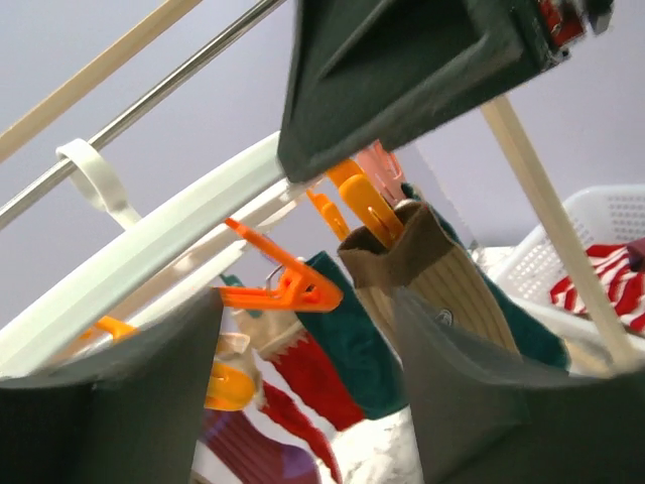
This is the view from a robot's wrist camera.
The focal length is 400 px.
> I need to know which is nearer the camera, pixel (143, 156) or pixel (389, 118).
Pixel (389, 118).
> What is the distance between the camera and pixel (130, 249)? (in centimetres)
The depth is 12.7 cm.
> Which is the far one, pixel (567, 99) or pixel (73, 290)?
That's pixel (567, 99).
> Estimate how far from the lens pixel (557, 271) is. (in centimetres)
Around 64.6 cm.
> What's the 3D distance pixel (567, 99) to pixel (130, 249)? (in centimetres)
Around 67.8 cm, point to point.
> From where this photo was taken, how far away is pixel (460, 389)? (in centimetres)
Roughly 7.5 cm.
